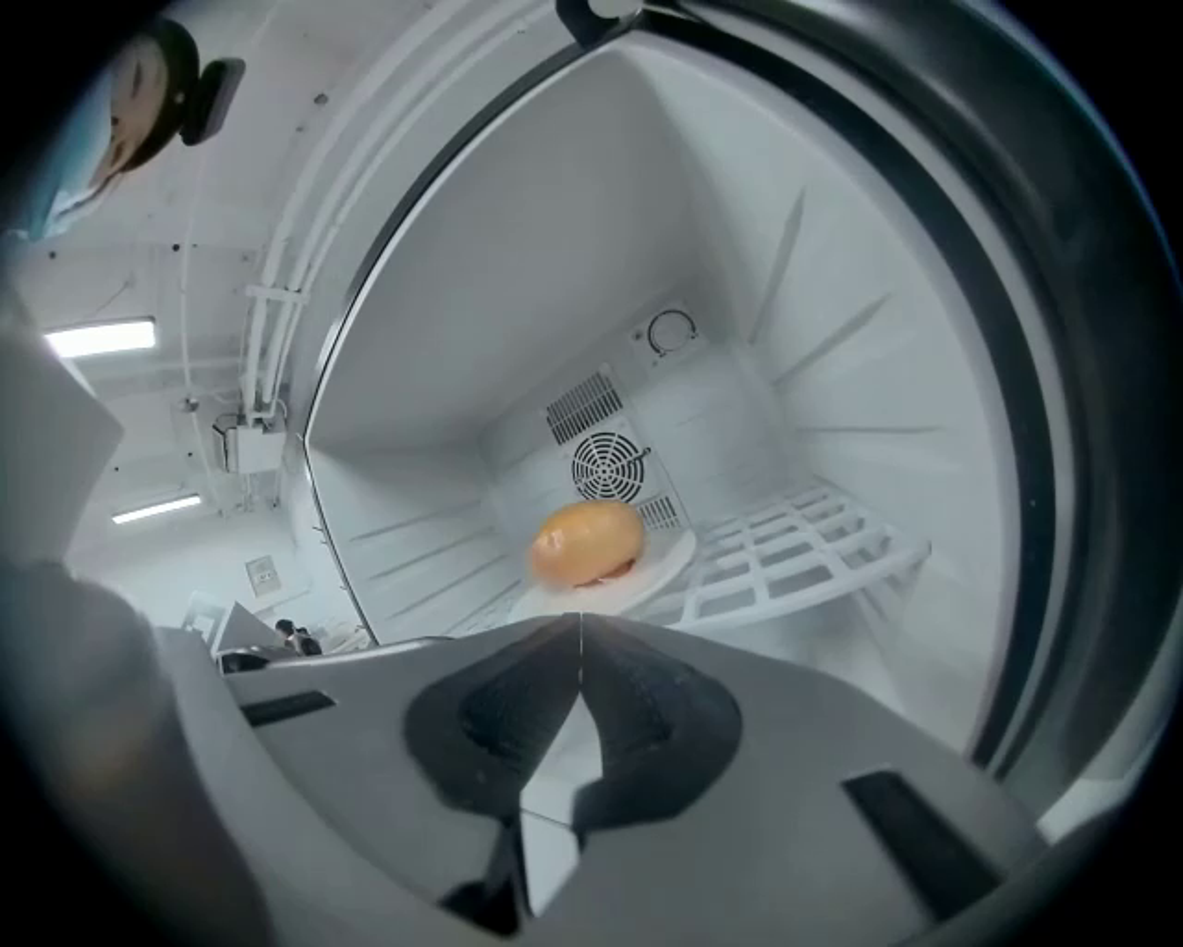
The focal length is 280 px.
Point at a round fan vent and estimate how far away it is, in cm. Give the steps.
Pixel: (605, 465)
Endpoints: (571, 462), (643, 470)
Span in pixels = √((643 − 571)² + (470 − 462)²) = 72 px
Actual span ≈ 8.2 cm
Distance from the camera = focal length × actual span / span in pixels = 280 × 8.2 / 72 = 31.9 cm
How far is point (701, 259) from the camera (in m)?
0.18
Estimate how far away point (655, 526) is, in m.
0.29
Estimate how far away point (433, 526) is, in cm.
29.5
